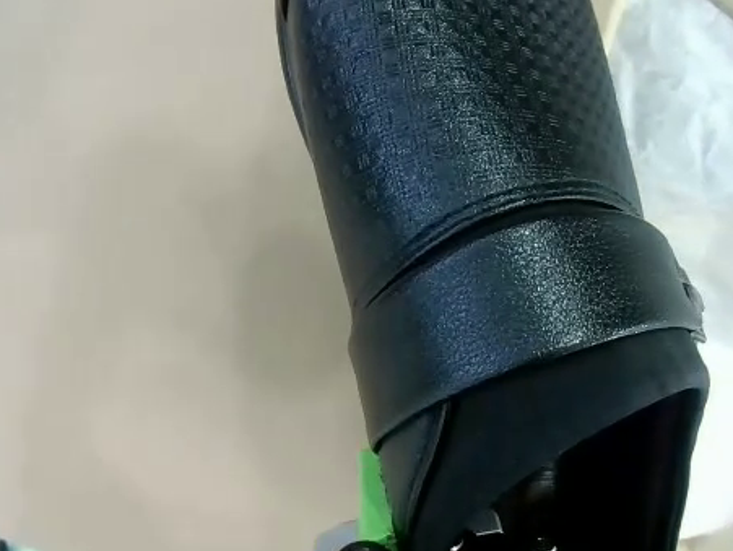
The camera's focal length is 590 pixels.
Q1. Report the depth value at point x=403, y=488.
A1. Roughly 9.8 cm

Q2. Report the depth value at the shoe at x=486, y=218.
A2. Roughly 9.4 cm

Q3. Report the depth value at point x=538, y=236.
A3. Roughly 9.1 cm

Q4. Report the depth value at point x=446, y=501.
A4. Roughly 9.1 cm

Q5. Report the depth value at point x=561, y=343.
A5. Roughly 8.5 cm

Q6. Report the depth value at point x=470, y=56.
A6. Roughly 9.8 cm

